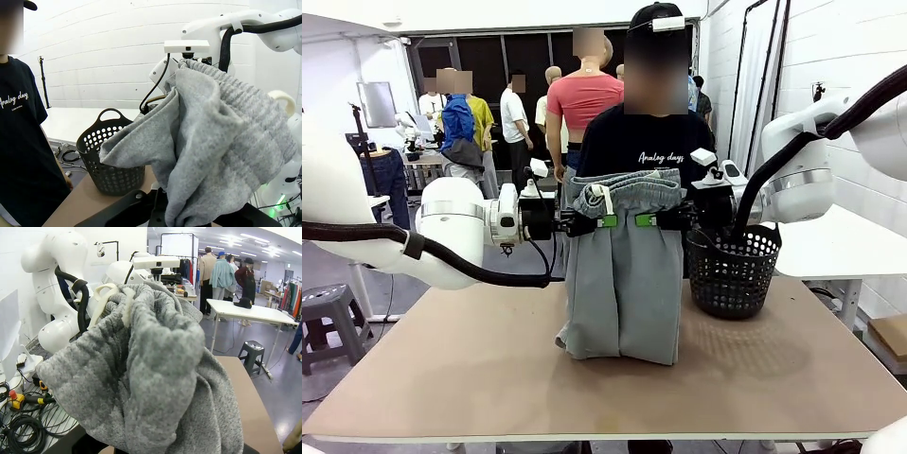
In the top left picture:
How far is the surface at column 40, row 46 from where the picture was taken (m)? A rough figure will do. Looks like 1.9m.
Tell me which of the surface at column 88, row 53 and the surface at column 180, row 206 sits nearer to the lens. The surface at column 180, row 206.
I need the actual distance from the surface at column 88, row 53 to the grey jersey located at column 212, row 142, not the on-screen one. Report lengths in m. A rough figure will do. Looks like 2.0m.
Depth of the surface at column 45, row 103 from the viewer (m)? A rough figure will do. It's about 2.2m away.
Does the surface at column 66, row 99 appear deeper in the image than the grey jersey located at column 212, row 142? yes
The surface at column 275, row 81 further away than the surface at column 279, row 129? yes
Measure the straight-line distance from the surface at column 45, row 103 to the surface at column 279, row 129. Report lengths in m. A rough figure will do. 2.6m or so.
